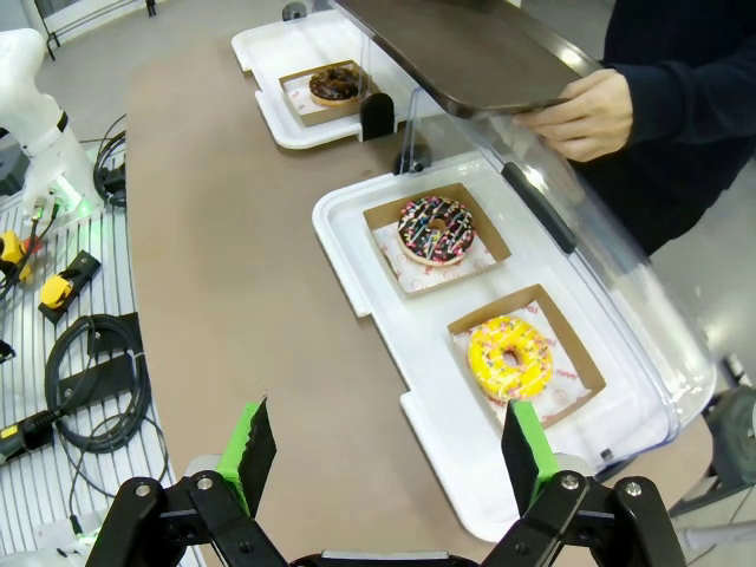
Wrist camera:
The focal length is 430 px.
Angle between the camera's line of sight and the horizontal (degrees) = 59
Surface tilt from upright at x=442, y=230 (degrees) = 79
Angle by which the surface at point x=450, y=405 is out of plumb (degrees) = 88
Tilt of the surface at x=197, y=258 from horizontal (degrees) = 0
